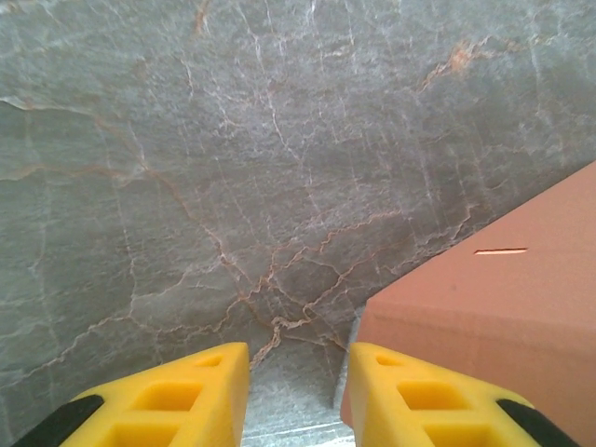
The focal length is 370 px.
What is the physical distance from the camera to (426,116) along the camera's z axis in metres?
0.163

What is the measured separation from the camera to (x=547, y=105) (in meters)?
0.205

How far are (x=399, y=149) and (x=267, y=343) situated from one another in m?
0.094

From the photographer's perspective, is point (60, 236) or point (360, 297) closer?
point (60, 236)

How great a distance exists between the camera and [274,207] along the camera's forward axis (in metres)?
0.127

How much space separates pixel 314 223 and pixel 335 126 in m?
0.039

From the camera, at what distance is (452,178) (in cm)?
16.6

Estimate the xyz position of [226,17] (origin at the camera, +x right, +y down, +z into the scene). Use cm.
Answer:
(-2.3, -7.1, 12.5)

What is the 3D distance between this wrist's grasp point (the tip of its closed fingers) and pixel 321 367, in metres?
0.040

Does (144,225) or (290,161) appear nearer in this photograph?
(144,225)

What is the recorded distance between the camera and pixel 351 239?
13.9 cm

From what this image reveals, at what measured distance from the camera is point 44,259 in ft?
0.317

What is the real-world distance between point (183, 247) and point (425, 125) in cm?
11.6

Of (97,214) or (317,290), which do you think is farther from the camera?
(317,290)

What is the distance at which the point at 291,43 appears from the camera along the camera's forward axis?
136 mm

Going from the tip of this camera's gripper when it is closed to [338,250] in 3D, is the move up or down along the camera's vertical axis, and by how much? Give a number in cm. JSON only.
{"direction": "up", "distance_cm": 2.5}

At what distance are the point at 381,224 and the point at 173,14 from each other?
4.11 inches

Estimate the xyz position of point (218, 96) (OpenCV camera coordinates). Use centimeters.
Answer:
(-2.5, -4.3, 12.1)

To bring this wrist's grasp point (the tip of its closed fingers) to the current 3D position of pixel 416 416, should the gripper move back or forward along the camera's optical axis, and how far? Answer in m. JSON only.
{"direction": "back", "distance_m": 0.035}

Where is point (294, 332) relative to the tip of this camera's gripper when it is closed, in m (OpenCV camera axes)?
(-0.001, 0.003, 0.032)

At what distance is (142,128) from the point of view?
0.362 feet

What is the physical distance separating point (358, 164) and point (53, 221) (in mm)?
104

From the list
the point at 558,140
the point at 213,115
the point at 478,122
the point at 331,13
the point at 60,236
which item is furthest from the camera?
the point at 558,140

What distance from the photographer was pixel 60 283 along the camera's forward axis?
97 mm

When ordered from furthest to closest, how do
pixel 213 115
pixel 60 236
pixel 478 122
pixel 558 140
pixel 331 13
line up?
pixel 558 140 → pixel 478 122 → pixel 331 13 → pixel 213 115 → pixel 60 236

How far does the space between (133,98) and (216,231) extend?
0.047m

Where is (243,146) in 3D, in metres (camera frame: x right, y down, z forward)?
(-0.017, -0.026, 0.124)
